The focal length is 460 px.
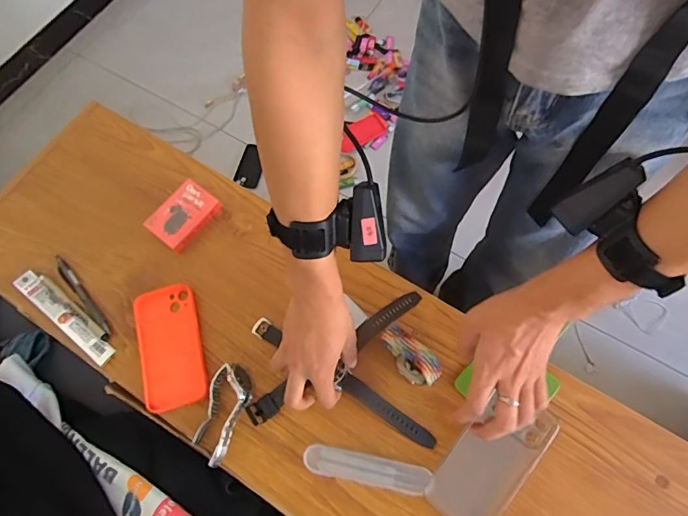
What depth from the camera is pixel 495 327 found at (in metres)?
0.439

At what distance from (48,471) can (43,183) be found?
1.356 feet

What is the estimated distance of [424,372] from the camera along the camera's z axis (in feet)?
1.696

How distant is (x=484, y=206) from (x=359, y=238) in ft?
1.475

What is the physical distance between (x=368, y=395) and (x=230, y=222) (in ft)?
0.996

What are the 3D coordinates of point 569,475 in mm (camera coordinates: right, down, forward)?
(245, 236, 502)

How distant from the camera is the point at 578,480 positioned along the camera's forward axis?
500 mm

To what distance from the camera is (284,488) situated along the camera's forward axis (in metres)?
0.517

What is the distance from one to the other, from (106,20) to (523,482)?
2.087 m

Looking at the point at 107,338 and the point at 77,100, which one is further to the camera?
the point at 77,100

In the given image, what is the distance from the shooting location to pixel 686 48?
360mm

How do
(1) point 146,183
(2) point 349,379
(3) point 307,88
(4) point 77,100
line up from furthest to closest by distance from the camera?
(4) point 77,100 → (1) point 146,183 → (2) point 349,379 → (3) point 307,88

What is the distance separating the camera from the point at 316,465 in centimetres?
51.3

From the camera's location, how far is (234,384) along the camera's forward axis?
1.737 ft

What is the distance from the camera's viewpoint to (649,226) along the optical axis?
0.348 metres

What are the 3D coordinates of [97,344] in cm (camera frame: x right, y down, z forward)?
(-31.6, 11.0, 59.3)

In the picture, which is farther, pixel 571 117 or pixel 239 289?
pixel 239 289

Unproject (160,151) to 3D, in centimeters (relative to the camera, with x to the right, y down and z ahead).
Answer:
(-28.2, -16.3, 70.9)

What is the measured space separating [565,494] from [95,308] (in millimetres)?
603

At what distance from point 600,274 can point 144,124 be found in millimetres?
1569

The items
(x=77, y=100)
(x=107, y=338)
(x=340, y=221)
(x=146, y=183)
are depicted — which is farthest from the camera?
(x=77, y=100)

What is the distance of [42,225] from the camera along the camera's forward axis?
26.55 inches

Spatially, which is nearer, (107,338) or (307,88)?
(307,88)
